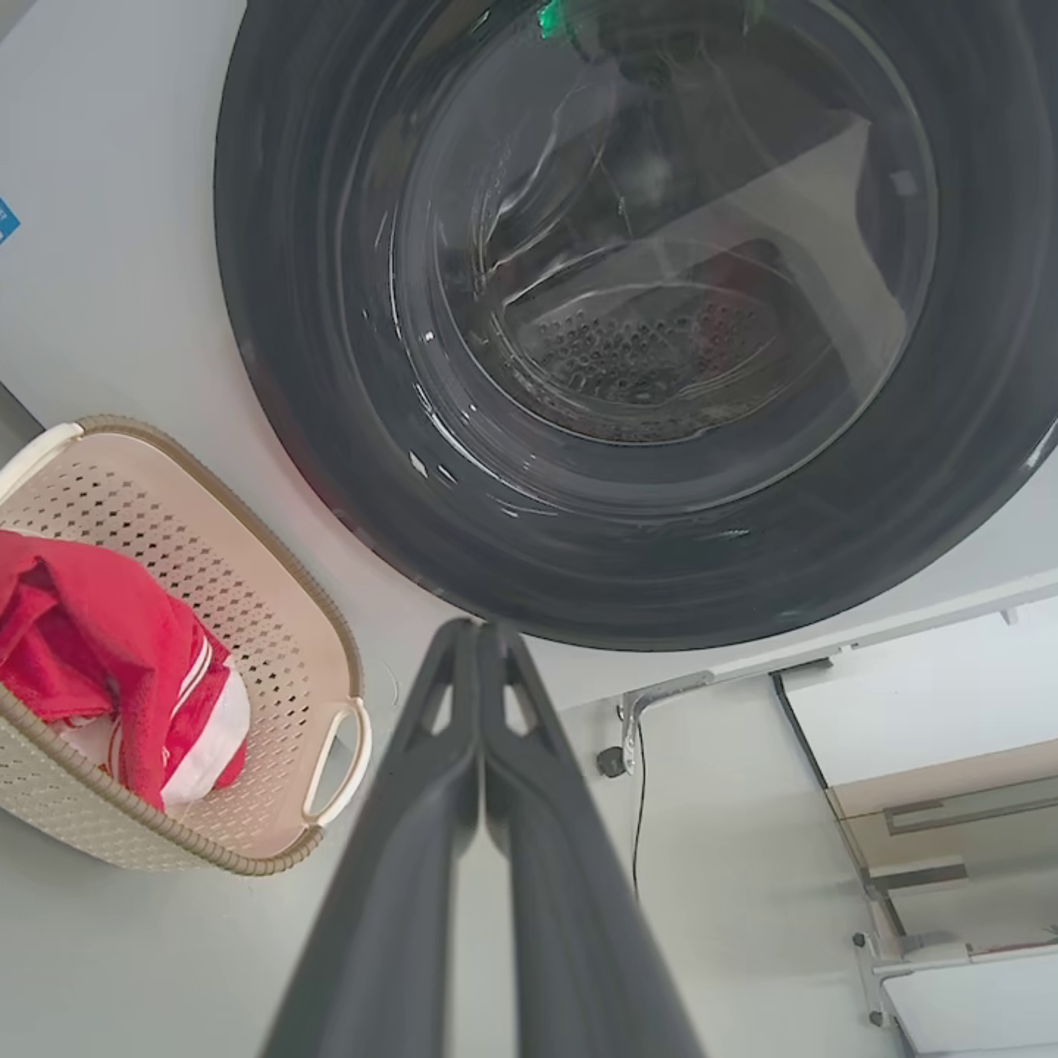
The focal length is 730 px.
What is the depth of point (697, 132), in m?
0.389
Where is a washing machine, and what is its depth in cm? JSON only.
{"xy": [709, 328], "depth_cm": 43.6}
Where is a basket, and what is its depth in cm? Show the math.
Pixel: (102, 487)
Edges: (33, 825), (256, 521)
Size in the image = sqrt((256 - 33)**2 + (825 - 521)**2) = 377 px
Physical size ~ 22.2 cm
Depth = focal length * physical size / size in the image = 730 * 22.2 / 377 = 43.0 cm
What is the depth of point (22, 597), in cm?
32.7
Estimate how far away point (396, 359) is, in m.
0.427
